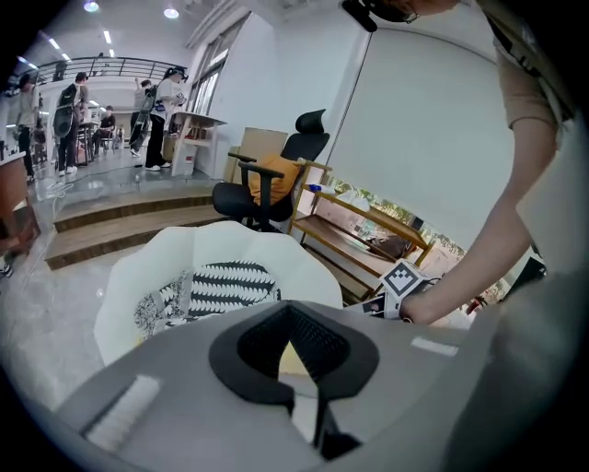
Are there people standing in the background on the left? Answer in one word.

Yes

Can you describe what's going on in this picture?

A fisheye view shows a bright indoor space with a gripper in the foreground and a pale, scallop-edged container holding black-and-white patterned fabric. A person's arm reaches in from the right beside a device with a square black-and-white marker. Behind them are wooden steps, a chair, a shelf and several people standing further back.

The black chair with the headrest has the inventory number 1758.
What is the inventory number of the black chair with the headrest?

The chair's inventory number is 1758.

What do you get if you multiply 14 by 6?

It makes 84

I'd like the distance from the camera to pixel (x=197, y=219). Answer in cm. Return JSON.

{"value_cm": 109.9}

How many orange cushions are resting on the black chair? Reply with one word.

One

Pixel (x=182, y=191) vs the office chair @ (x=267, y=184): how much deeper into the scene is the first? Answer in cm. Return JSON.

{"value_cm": 55.1}

